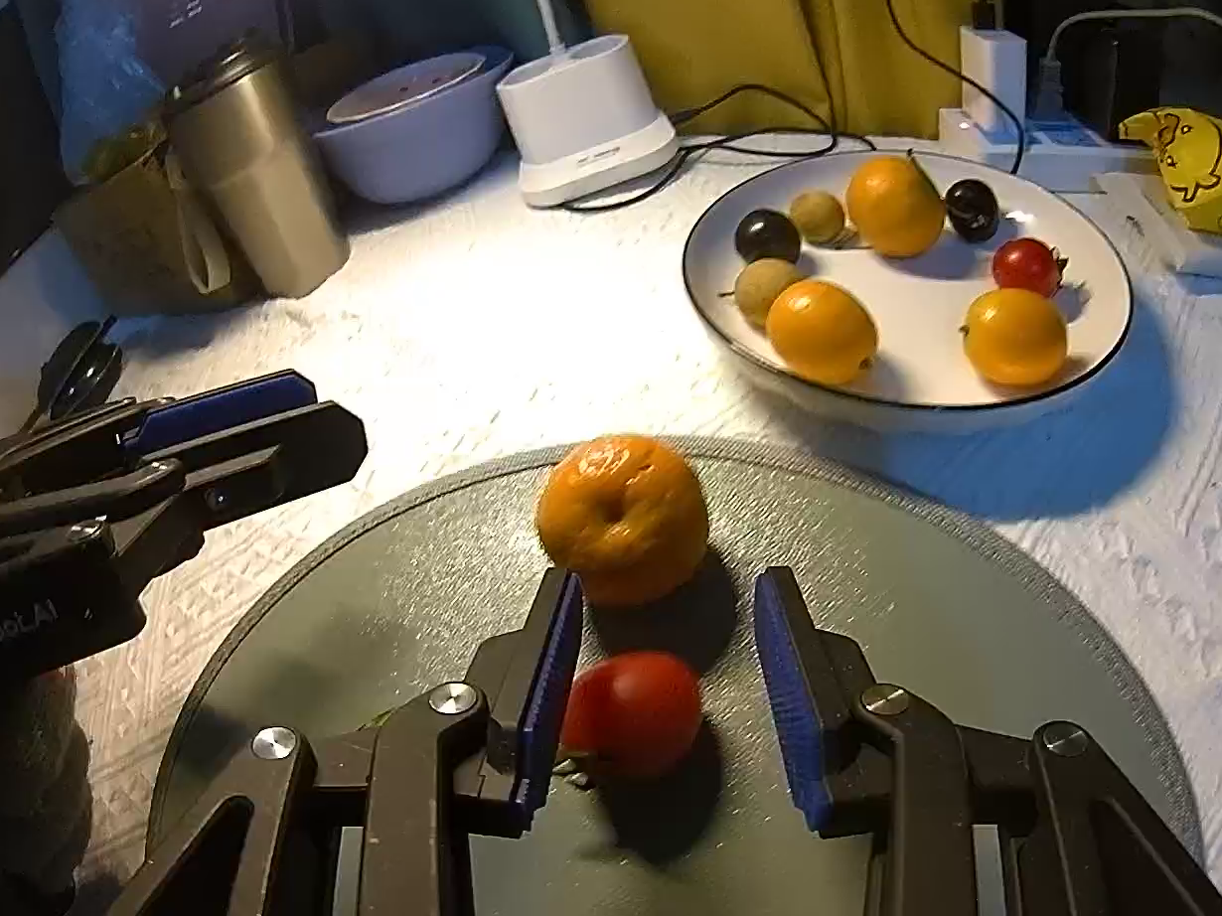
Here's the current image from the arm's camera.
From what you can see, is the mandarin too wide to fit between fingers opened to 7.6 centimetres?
No
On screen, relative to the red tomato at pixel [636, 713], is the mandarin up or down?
Up
